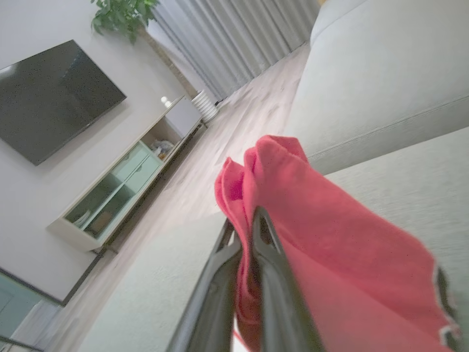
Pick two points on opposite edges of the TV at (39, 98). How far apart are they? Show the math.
True size ~ 73.8 cm
Endpoints: (13, 64), (70, 140)
Size in pixels = sqrt((70 - 13)**2 + (140 - 64)**2) = 95 px
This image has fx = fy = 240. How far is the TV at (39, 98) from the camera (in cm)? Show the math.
Depth = focal length * true size / size in pixels = 240 * 73.8 / 95 = 186.4 cm
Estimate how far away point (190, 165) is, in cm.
239.4
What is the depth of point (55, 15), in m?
2.28
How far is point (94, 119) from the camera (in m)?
2.28
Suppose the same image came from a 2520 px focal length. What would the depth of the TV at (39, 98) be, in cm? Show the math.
Depth = focal length * true size / size in pixels = 2520 * 73.8 / 95 = 1957.6 cm
